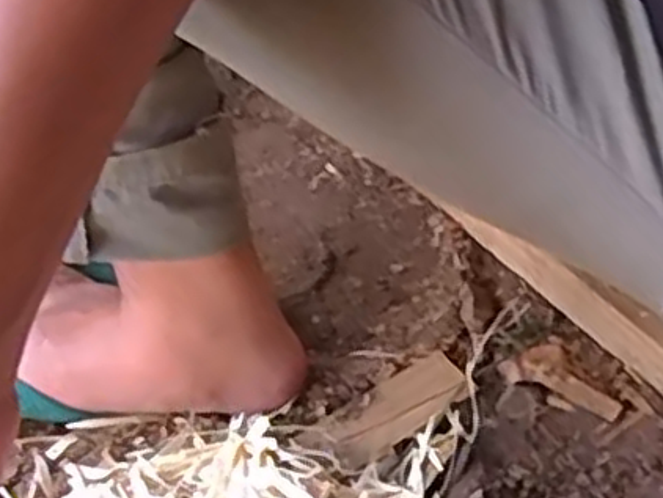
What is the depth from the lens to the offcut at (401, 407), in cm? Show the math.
Edges: (335, 454), (458, 367)
Physical size across the line of sight: about 9.0 cm
Size in pixels = sqrt((458 - 335)^2 + (454 - 367)^2) = 151 px
Focal length: about 980 px
Distance from the camera = focal length * physical size / size in pixels = 980 * 9.0 / 151 = 58.4 cm
